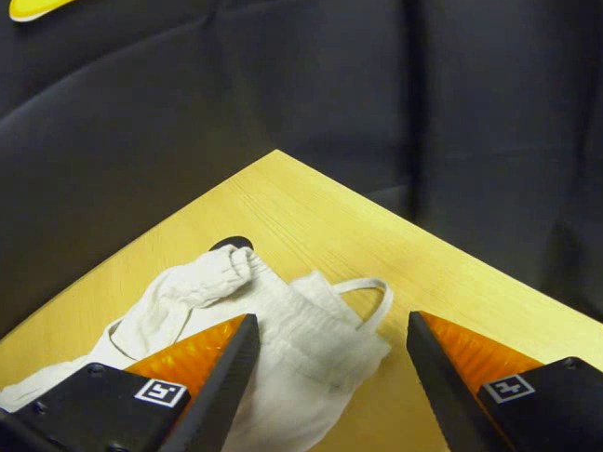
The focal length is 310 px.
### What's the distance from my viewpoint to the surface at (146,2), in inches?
I'd estimate 6.3 in.

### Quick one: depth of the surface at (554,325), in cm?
Its depth is about 16.7 cm.

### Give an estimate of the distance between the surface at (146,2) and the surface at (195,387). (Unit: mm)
They're about 305 mm apart.

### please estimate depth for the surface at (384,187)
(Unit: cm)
I'd say 51.1 cm.

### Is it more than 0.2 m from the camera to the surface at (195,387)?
no

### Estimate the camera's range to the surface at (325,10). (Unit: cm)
I'd say 25.0 cm.

